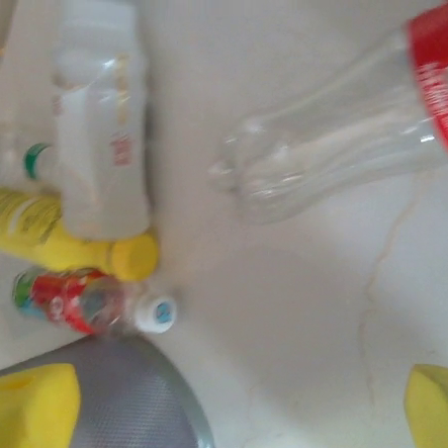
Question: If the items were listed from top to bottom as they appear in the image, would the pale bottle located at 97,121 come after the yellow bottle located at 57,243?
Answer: no

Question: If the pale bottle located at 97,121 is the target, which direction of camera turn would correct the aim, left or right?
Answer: left

